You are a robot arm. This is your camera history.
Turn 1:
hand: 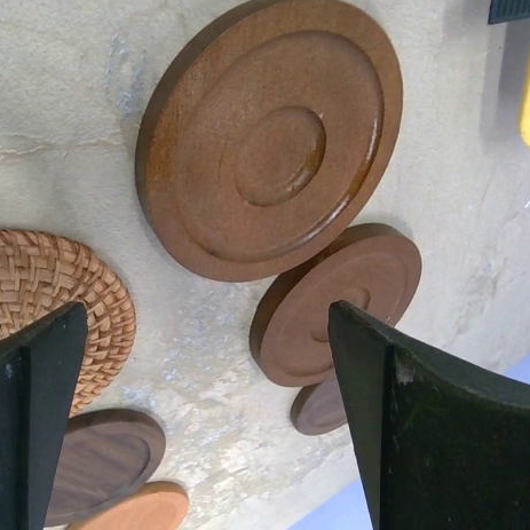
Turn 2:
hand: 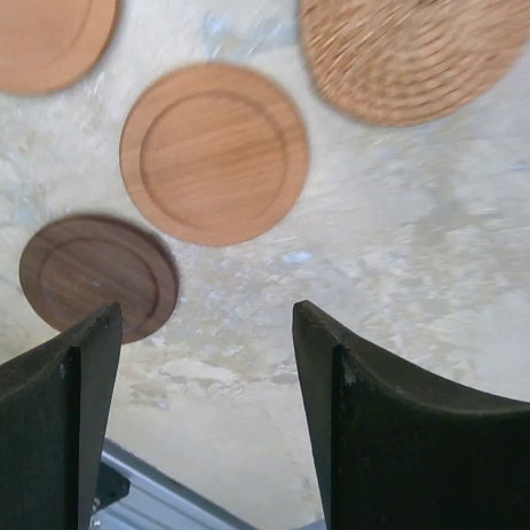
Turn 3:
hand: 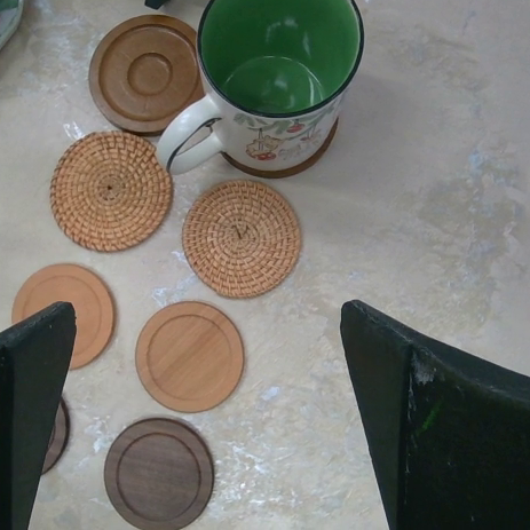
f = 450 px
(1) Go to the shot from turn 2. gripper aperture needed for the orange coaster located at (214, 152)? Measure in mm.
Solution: 89
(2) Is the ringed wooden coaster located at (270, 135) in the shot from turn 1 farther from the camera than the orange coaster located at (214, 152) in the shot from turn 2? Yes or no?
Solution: no
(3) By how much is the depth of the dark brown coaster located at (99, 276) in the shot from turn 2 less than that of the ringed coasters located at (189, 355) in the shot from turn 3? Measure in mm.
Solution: 114
